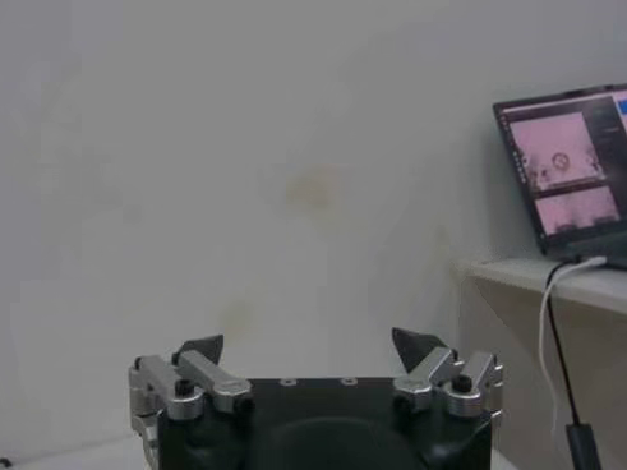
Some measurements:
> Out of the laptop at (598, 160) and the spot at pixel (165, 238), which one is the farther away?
The laptop at (598, 160)
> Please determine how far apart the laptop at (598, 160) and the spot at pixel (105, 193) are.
82 cm
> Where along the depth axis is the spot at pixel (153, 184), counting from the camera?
63 cm
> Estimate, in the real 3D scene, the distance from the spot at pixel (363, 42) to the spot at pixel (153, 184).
41 cm
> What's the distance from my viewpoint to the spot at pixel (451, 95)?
75 cm
